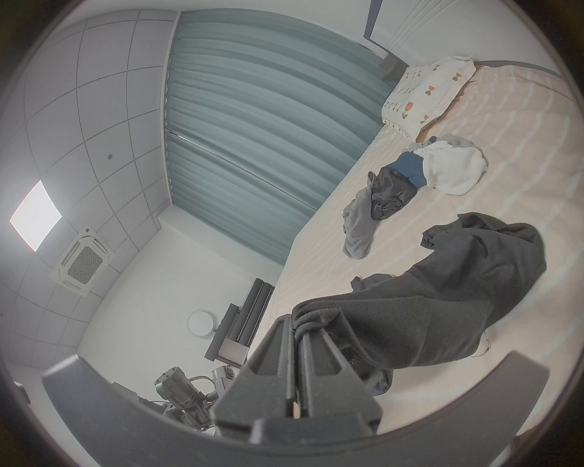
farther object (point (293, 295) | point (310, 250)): point (310, 250)
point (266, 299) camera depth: 2.8 m
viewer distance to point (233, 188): 2.2 m
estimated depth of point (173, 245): 2.8 m
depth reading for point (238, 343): 2.2 m
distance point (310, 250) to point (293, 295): 0.3 m
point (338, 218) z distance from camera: 0.9 m
